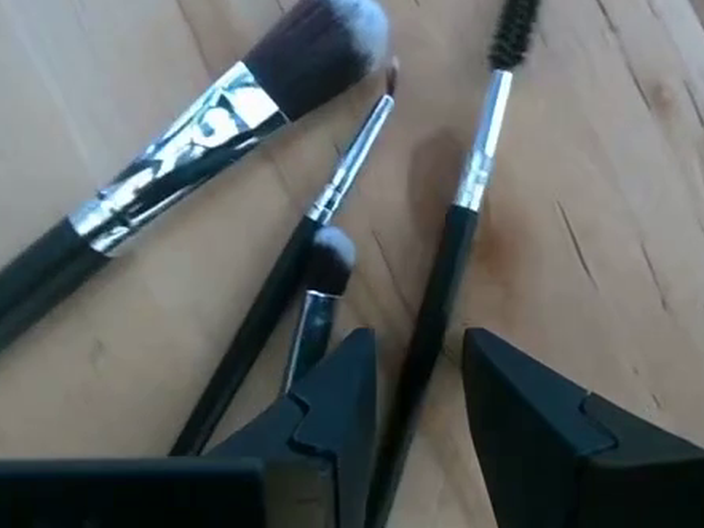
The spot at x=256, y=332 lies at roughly 11.0 centimeters from the camera.
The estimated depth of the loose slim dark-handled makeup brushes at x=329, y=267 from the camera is 10.7 centimeters.
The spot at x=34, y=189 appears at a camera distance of 11.4 centimeters.
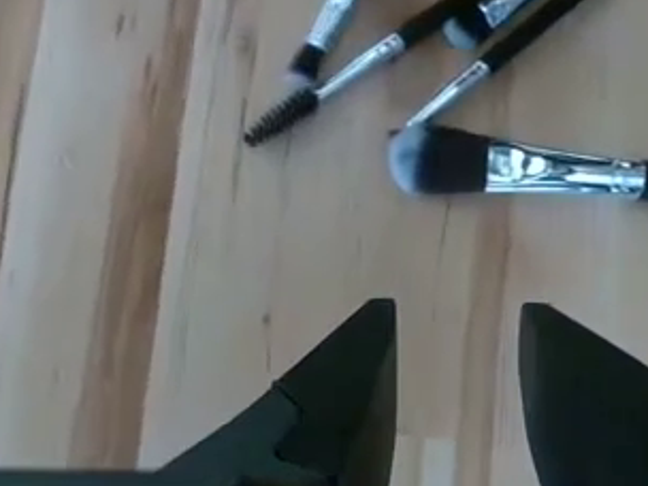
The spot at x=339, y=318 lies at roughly 19.9 centimeters from the camera.
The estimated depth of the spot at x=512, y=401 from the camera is 19.6 centimeters.
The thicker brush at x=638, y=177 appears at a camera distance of 19.0 centimeters.
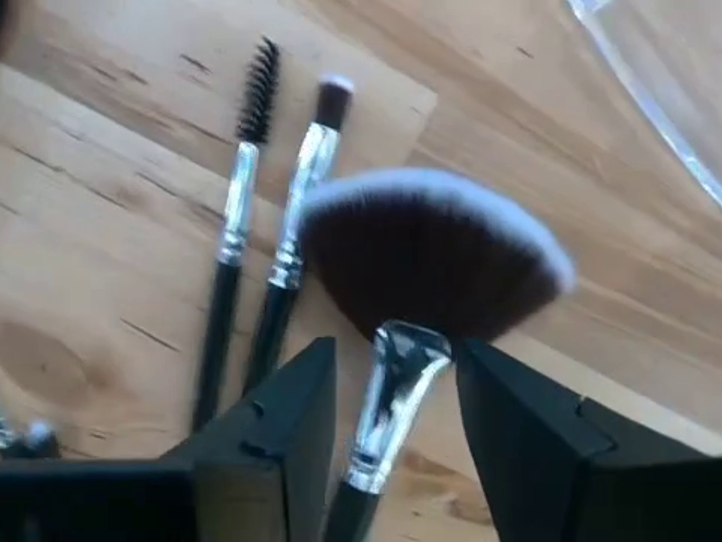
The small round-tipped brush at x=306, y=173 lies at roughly 12.4 centimeters from the camera.
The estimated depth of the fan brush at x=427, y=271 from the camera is 12.4 centimeters.
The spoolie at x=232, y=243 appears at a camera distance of 12.6 centimeters.
